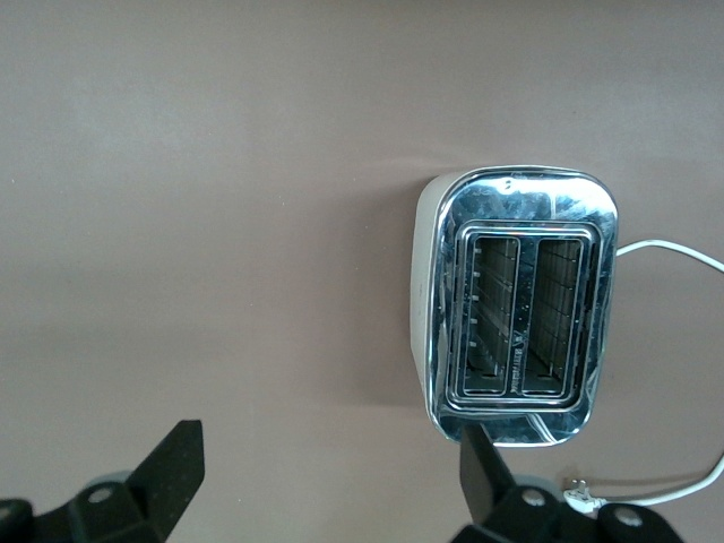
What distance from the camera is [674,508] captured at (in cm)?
60.7

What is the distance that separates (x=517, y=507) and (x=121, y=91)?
0.580 m

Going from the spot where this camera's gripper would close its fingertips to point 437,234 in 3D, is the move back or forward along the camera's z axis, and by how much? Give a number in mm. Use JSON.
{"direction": "forward", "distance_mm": 196}

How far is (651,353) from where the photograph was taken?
0.564 m

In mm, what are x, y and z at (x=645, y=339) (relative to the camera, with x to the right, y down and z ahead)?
(362, 86, 561)

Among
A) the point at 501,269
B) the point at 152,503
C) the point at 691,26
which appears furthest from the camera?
the point at 691,26

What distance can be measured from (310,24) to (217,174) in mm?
202

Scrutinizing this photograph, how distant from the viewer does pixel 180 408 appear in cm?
58.4

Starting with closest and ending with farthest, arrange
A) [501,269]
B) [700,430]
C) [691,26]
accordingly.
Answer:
[501,269], [691,26], [700,430]

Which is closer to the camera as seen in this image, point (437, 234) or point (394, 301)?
point (437, 234)

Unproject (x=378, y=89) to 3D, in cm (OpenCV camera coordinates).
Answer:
(1.5, -21.2, 50.3)

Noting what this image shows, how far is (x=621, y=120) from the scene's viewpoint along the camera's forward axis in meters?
0.508

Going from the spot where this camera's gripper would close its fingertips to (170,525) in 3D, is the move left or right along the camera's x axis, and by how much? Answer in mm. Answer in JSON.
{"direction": "left", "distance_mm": 45}

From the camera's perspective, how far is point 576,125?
1.672ft

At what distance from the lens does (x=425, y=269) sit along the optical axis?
39.5 centimetres

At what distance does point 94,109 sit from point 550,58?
20.96 inches

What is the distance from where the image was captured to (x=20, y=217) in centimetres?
53.4

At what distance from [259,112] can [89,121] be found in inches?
7.96

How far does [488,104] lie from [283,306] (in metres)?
0.345

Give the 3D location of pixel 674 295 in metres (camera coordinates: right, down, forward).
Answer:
(0.392, 0.028, 0.549)

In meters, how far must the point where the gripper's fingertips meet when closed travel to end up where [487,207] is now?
0.241

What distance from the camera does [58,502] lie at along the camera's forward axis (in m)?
0.613

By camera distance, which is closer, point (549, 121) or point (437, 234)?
point (437, 234)

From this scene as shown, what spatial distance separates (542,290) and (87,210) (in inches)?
20.88

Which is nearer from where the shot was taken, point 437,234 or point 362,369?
point 437,234

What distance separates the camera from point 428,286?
381 mm

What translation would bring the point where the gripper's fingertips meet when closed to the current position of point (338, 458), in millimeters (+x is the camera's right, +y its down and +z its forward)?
(-25, 194, 433)
